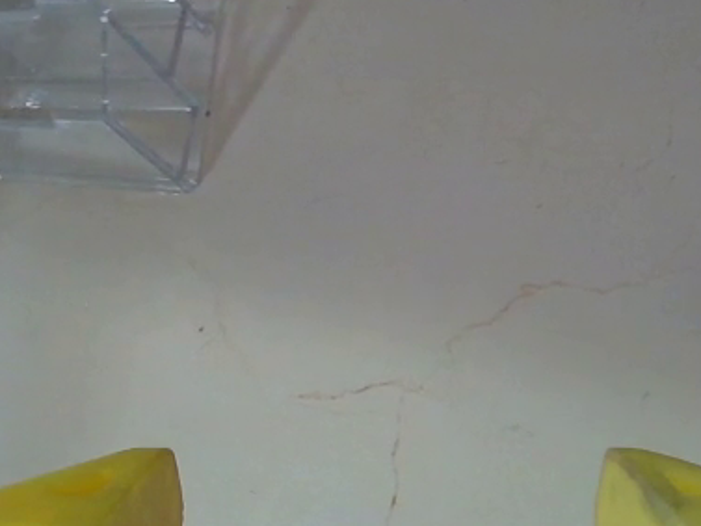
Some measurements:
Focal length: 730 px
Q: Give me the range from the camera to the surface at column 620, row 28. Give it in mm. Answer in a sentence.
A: From the viewpoint of this photo, the surface at column 620, row 28 is 198 millimeters away.
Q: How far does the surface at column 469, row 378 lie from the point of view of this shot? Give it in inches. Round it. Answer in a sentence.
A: The surface at column 469, row 378 has a depth from the camera of 8 inches.
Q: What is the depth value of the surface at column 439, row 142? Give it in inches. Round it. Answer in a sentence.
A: The estimated depth of the surface at column 439, row 142 from the camera is 9 inches.
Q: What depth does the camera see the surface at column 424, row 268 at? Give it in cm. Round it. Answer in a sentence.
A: The estimated depth of the surface at column 424, row 268 from the camera is 22 centimeters.
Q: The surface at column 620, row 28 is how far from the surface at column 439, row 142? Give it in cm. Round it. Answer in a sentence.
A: From the surface at column 439, row 142 to the surface at column 620, row 28 it is 6 centimeters.
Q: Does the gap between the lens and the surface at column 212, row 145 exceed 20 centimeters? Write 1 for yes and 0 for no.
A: 1
